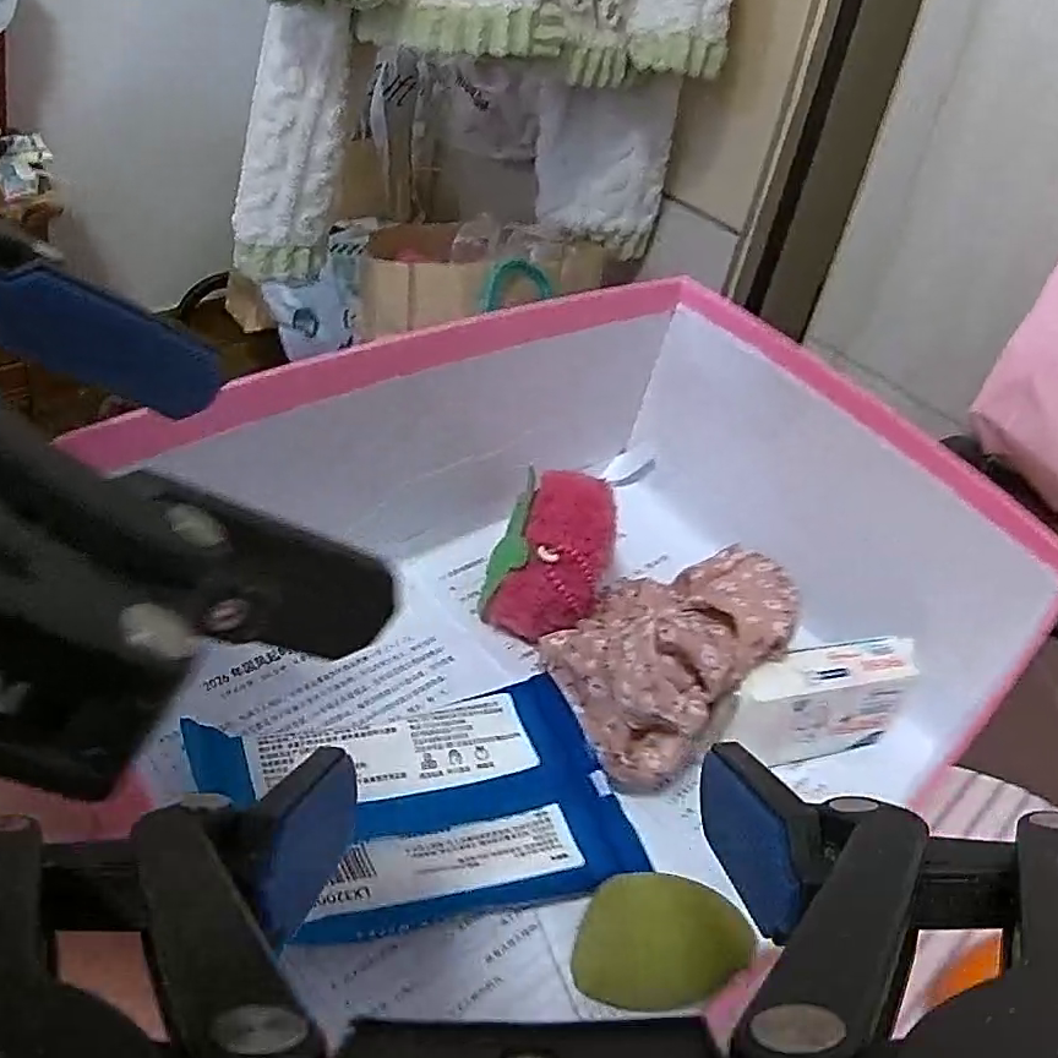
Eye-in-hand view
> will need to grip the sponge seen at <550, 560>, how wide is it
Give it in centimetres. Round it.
4 centimetres, roughly.
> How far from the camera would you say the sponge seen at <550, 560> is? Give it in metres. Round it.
I'd say 0.33 metres.
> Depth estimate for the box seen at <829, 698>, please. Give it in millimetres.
Roughly 310 millimetres.
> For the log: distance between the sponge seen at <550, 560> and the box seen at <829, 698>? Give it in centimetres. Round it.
Just about 11 centimetres.
